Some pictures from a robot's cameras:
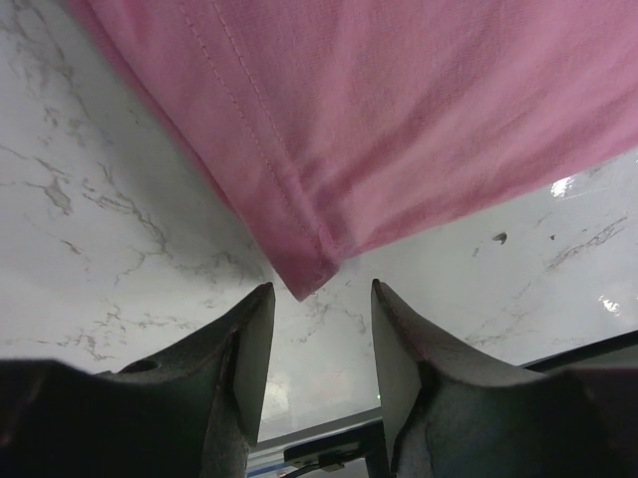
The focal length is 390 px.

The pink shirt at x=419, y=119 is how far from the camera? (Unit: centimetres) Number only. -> 11
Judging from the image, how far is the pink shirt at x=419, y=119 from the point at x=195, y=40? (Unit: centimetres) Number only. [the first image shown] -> 6
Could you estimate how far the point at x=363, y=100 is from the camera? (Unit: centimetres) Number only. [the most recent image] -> 10
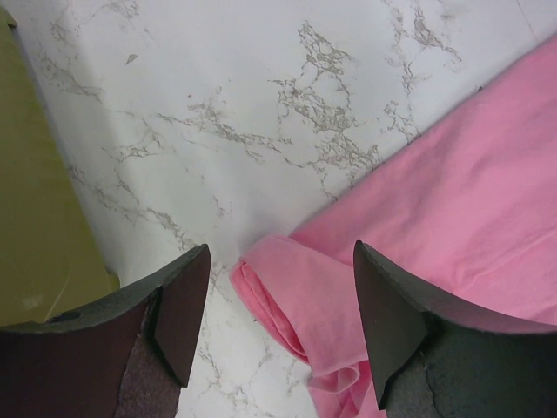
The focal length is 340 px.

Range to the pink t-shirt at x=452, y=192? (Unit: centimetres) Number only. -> 26
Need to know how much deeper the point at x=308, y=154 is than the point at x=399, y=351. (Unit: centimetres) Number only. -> 19
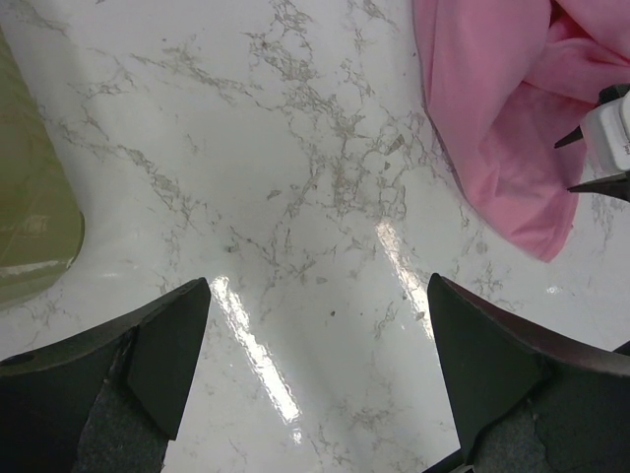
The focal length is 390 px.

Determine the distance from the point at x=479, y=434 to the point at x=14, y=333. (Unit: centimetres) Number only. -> 38
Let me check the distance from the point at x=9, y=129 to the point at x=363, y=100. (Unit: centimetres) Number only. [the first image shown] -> 9
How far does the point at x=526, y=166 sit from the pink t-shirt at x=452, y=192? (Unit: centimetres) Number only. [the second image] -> 7
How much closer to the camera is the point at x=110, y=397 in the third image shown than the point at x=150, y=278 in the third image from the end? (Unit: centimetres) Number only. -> 6
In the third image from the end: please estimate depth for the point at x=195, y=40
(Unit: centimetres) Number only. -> 8
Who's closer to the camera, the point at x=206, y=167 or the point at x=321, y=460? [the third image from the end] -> point at x=206, y=167
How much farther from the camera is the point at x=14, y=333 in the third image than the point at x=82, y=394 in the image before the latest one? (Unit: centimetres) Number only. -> 27
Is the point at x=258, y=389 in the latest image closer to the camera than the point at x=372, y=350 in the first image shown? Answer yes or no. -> No
